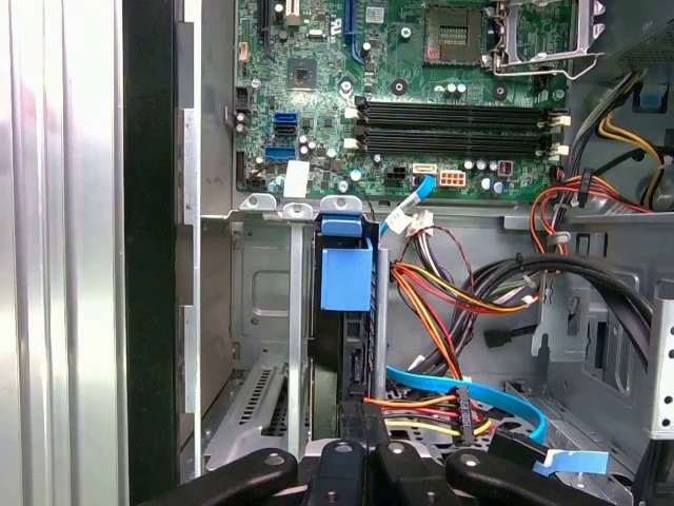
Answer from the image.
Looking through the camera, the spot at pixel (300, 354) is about 18.1 centimeters away.
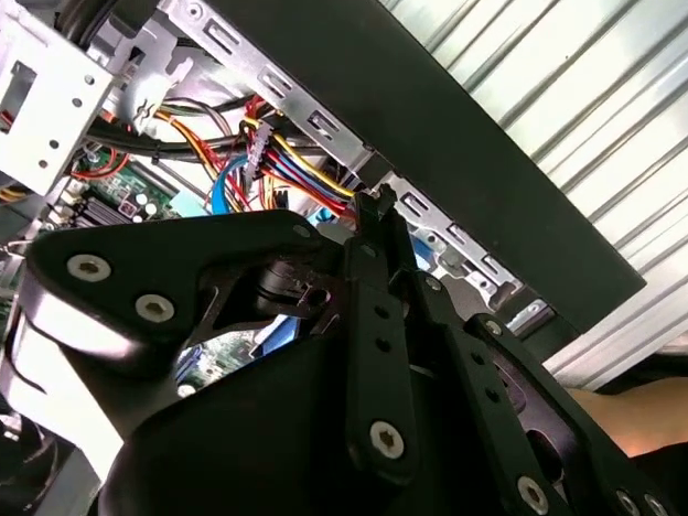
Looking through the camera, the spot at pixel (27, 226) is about 34.2 centimeters away.
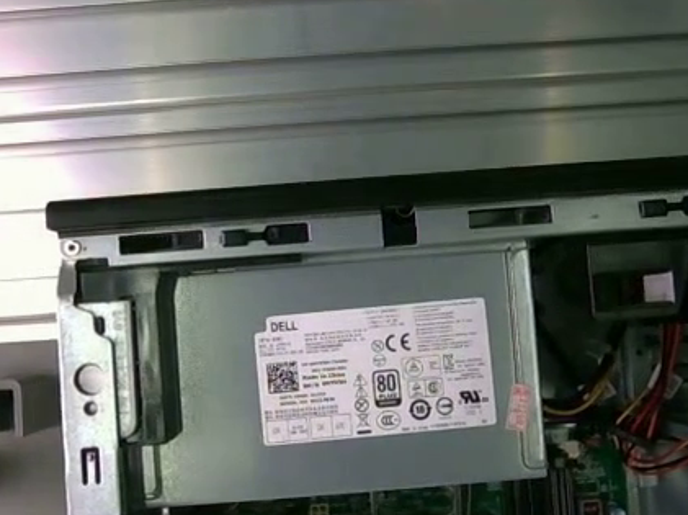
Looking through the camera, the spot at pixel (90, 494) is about 19.0 centimeters away.
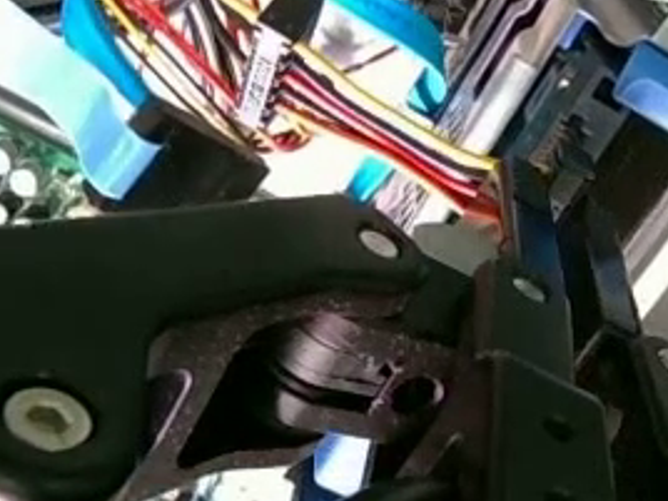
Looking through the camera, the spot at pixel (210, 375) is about 9.9 centimeters away.
